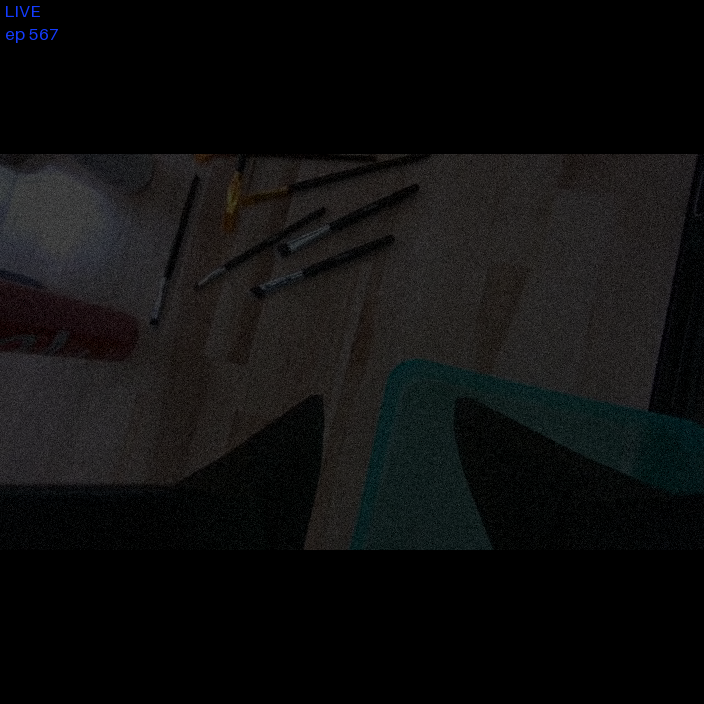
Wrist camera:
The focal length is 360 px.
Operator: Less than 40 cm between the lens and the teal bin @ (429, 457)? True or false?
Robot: True.
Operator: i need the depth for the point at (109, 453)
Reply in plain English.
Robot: 33 cm from the camera.
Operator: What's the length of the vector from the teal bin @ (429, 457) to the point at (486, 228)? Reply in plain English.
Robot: About 19 cm, straight-line.
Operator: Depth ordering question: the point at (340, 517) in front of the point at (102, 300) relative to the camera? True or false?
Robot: True.
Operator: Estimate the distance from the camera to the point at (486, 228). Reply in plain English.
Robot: The depth is 29 cm.
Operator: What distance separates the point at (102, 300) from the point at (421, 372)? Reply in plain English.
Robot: Roughly 31 cm in a straight line.
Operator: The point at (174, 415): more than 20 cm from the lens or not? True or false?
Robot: True.
